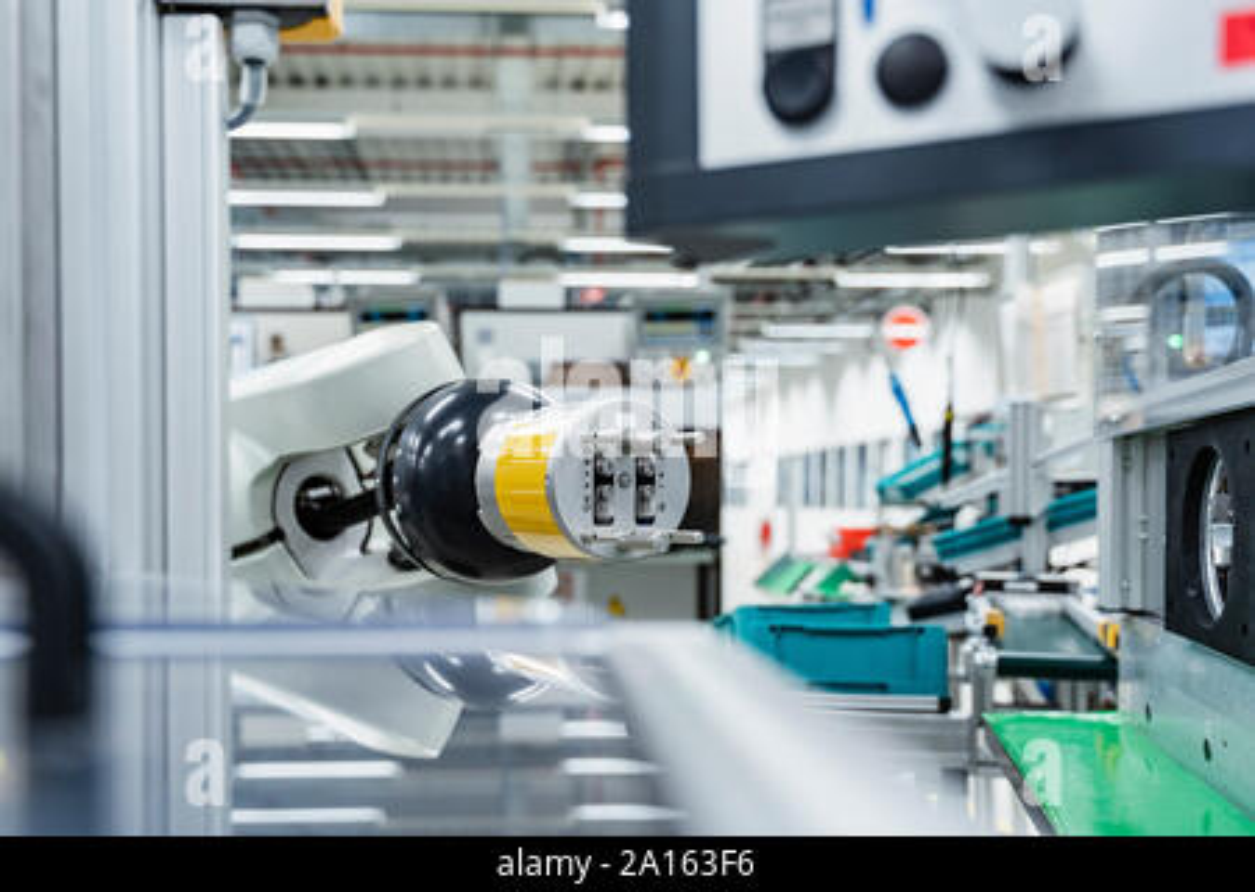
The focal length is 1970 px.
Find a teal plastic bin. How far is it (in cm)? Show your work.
Location: (849, 648)
Edges: (718, 620), (946, 670)
Apparent size = √((946 − 718)² + (670 − 620)²) = 233 px
True size ≈ 50.0 cm
Distance from the camera = focal length × true size / apparent size = 1970 × 50.0 / 233 = 422.7 cm
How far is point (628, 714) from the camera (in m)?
1.902
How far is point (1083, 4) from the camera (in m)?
1.771
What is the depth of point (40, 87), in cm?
229.5
